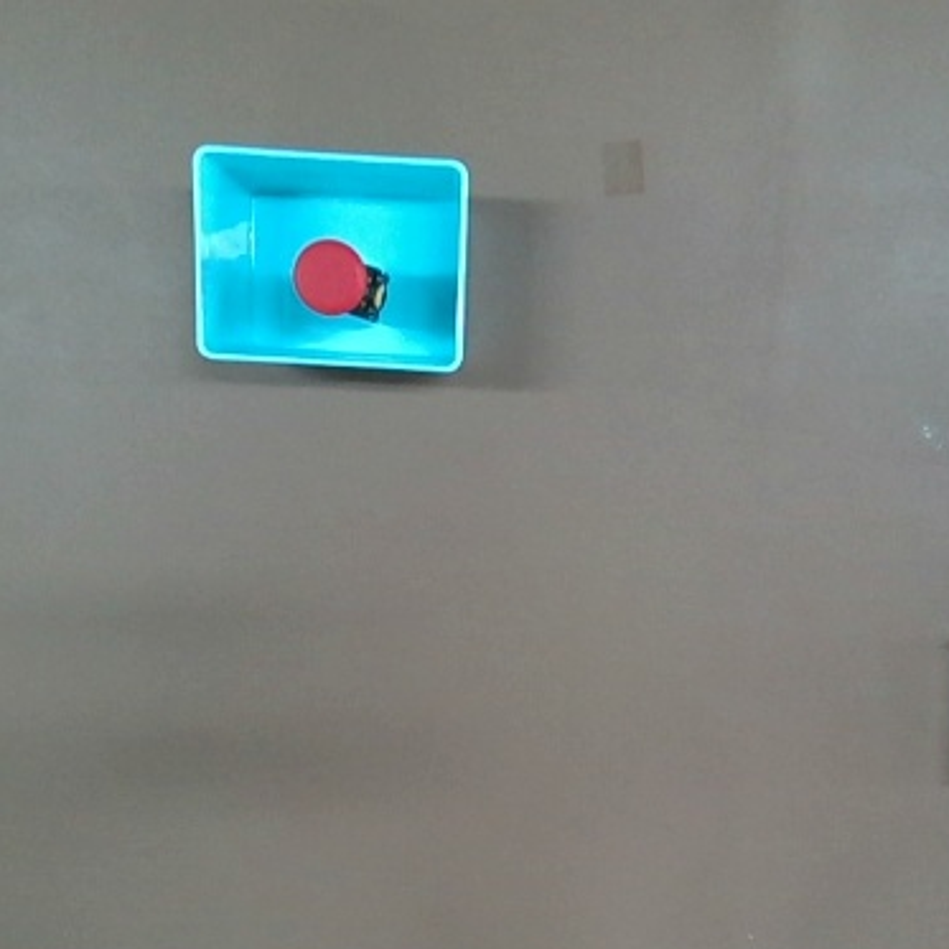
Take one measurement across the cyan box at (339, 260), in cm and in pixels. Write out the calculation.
Physical span: about 15.3 cm
Endpoints: (193, 252), (465, 268)
Span in the image = sqrt((465 - 193)^2 + (268 - 252)^2) = 272 px
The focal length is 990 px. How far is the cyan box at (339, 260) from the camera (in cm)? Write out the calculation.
Depth = focal length * physical span / span in the image = 990 * 15.3 / 272 = 55.7 cm
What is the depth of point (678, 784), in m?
0.662
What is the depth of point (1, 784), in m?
0.656
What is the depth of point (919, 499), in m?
0.622
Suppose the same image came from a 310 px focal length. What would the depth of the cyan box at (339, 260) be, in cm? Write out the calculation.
Depth = focal length * physical span / span in the image = 310 * 15.3 / 272 = 17.4 cm
